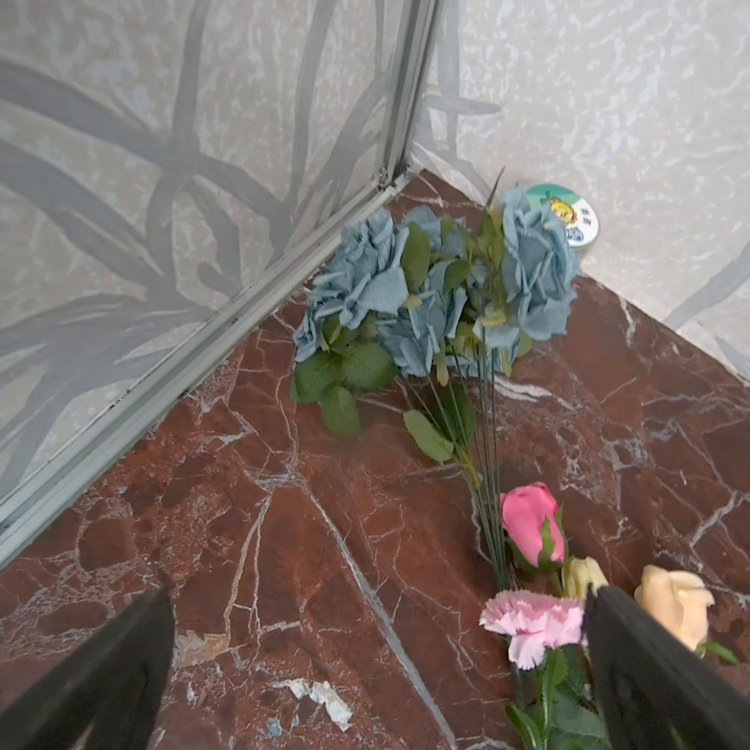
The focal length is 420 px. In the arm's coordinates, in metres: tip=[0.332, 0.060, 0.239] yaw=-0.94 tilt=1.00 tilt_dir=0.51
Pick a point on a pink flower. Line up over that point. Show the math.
Pink flower: pixel (537, 618)
Spot straight below the gripper: (319, 623)
Error right in the picture: about 0.122 m
Error up in the picture: about 0.001 m
Picture right, in the arm's axes = (cos(yaw), sin(yaw)) = (cos(-0.94), sin(-0.94)) = (0.590, -0.808)
Picture up, in the arm's axes = (-sin(yaw), cos(yaw)) = (0.808, 0.590)
Move = error right * picture right + error up * picture up = 0.122 * (0.590, -0.808) + 0.001 * (0.808, 0.590) = (0.073, -0.098) m
Goal = tip + move = (0.332, 0.060) + (0.073, -0.098) = (0.405, -0.038) m
Length of the move = sqrt(0.073^2 + (-0.098)^2) = 0.122 m
Lined up to begin with (within 0.02 m)? 0.122 >= 0.02, so no
